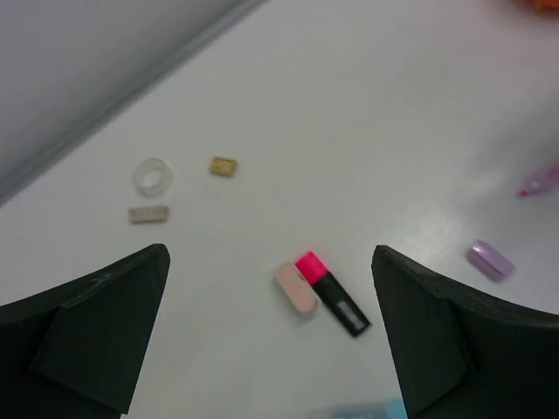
1. Dragging the mouse pointer from the pink cap at column 309, row 265 to the small beige block at column 222, row 166 in this image, which way would it move, right or left? Return JSON.
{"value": "left"}
2. If motion from the pink cap at column 309, row 265's position to the small beige block at column 222, row 166's position continued one more equal step, would it end up to the left or right of the small beige block at column 222, row 166? Return JSON.
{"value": "left"}
